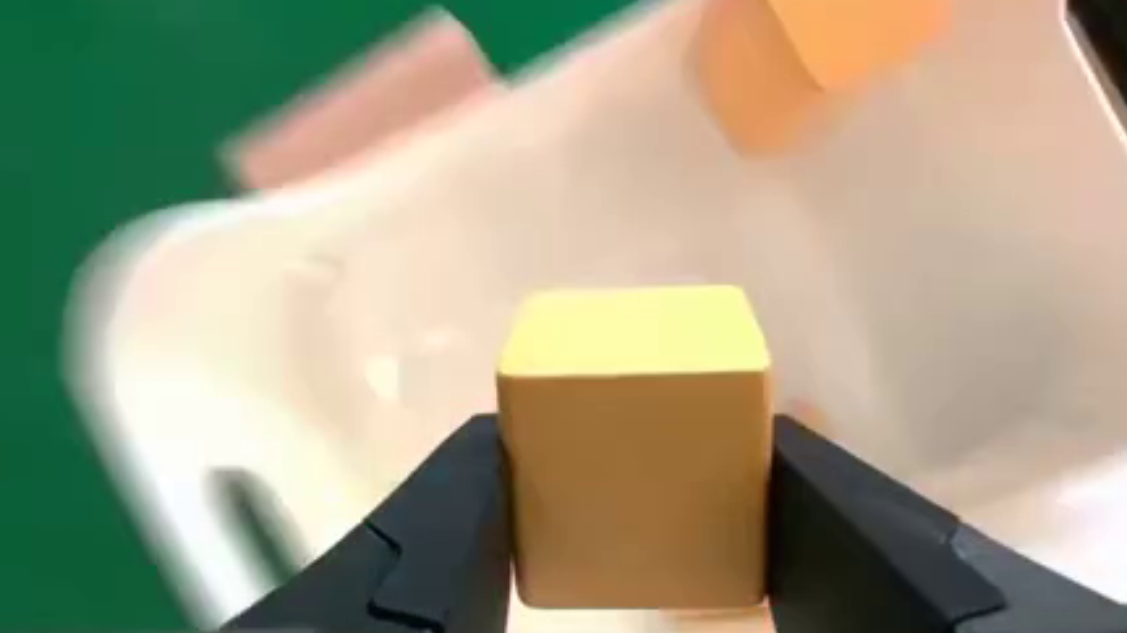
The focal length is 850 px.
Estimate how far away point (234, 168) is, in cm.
22.2
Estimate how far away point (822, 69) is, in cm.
16.0
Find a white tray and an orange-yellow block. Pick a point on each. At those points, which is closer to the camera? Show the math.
White tray: pixel (994, 351), depth ~ 22.5 cm
Orange-yellow block: pixel (636, 443), depth ~ 9.1 cm
Comparison: 9.1 < 22.5
Answer: orange-yellow block
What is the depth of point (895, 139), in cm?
22.0
